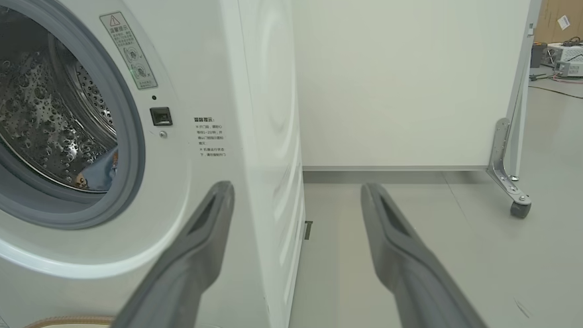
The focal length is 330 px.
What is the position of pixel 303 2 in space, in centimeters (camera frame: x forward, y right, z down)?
(82.5, 2.9, -41.2)

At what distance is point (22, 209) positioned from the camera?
0.445 meters

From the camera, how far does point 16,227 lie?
0.465 metres

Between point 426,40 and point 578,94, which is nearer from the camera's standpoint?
point 426,40

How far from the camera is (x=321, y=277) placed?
28.98 inches

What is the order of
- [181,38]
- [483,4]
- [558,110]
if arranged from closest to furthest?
[181,38] → [483,4] → [558,110]

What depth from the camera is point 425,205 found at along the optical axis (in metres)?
0.954

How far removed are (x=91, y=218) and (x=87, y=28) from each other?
25.2 centimetres

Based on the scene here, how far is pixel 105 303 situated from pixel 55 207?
0.166 meters

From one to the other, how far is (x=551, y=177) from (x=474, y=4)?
62.7 cm

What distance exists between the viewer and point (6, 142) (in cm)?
48.9

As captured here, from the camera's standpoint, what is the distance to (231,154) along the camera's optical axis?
349 mm

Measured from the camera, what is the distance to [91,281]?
471 mm

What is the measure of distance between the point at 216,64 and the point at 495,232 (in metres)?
0.830

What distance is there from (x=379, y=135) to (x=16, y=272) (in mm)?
873

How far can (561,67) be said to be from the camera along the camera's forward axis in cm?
214.9

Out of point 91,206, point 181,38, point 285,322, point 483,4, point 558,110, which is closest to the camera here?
point 181,38

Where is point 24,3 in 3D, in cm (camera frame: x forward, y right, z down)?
(30.4, -26.5, -15.9)

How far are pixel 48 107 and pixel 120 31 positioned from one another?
0.473 m

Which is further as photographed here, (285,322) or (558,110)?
(558,110)

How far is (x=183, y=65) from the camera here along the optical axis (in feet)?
1.017

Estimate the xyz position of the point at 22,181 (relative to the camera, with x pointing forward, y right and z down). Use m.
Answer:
(0.482, -0.415, 0.027)

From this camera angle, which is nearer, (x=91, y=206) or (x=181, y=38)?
(x=181, y=38)
